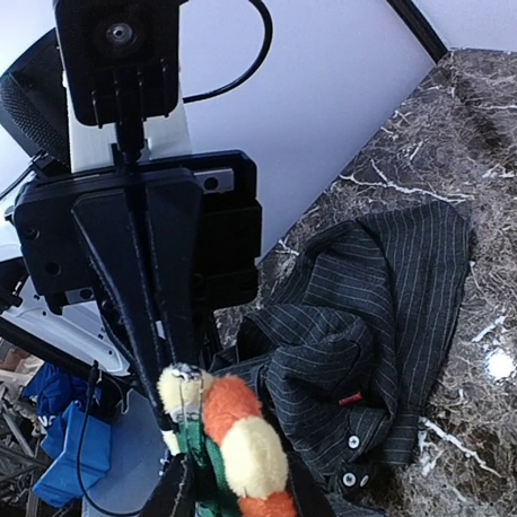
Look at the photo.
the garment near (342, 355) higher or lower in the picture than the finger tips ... higher
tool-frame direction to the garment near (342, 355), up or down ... down
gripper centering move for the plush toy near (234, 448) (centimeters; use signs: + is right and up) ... (-0.1, 2.2)
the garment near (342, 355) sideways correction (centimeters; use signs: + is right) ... 8.5
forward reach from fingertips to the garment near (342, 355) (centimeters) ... 18.6
